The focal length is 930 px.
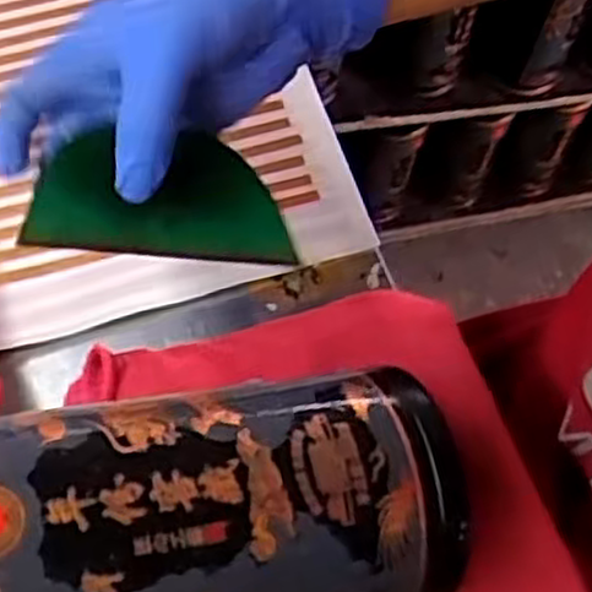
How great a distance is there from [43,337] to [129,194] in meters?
0.130

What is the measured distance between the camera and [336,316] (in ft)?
1.283

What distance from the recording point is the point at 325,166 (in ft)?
1.526

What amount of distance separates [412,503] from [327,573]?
0.033 m

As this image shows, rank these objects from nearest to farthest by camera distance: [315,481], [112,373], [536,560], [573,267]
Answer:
1. [315,481]
2. [536,560]
3. [112,373]
4. [573,267]

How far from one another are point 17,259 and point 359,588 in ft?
0.807

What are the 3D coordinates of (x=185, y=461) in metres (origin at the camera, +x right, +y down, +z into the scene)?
(-0.031, 0.046, 0.259)

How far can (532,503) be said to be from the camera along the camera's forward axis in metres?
0.346

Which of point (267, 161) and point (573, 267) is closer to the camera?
point (267, 161)

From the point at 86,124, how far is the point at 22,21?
0.652ft

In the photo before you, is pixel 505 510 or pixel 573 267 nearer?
pixel 505 510

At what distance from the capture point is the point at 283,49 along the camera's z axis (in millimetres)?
343

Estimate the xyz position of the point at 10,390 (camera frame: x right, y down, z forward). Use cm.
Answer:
(-13.3, 4.4, 42.9)

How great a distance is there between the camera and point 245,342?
1.265 ft

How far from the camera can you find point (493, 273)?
3.873 ft

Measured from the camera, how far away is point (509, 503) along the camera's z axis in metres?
0.344

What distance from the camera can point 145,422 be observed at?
26.8cm

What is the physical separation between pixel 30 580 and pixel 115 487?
0.032m

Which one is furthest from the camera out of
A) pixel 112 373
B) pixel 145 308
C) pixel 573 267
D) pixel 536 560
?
pixel 573 267

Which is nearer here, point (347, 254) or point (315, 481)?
point (315, 481)

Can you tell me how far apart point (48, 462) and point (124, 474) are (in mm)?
21

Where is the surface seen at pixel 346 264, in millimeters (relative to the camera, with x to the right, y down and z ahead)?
(24, -15, 446)

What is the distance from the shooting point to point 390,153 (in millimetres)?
937
